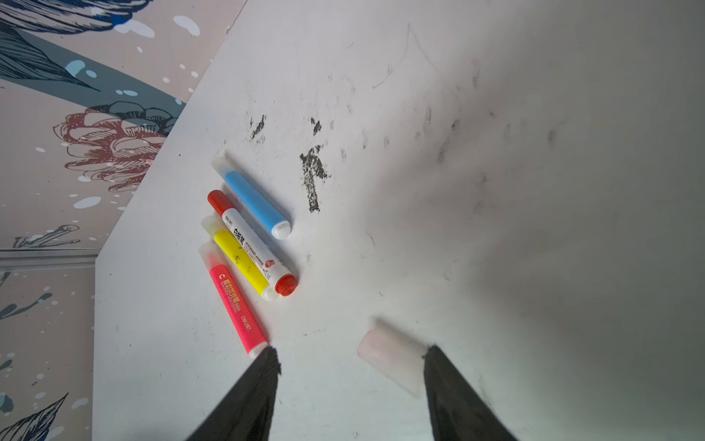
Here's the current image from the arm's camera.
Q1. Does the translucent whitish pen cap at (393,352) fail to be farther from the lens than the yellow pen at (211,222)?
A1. yes

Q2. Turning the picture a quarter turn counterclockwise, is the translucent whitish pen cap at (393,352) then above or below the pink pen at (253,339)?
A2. above

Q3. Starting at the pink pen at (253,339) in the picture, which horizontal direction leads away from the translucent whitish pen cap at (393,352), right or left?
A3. left

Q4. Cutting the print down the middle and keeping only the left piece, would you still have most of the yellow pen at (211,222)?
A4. yes

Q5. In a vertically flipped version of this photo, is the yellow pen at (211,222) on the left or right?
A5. left

